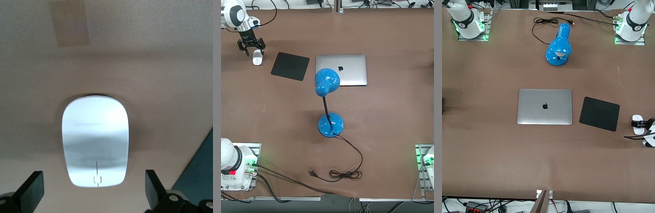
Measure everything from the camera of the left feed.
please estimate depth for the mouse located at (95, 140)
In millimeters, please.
159 mm or so.
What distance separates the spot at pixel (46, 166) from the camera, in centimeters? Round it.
It's about 19 cm away.
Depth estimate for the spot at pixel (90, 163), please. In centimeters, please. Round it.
The depth is 17 cm.
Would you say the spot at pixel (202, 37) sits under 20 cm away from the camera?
Yes
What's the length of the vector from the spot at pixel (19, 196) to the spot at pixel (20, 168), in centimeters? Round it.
9 cm or so.
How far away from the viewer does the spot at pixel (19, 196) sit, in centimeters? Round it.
That's 11 cm.
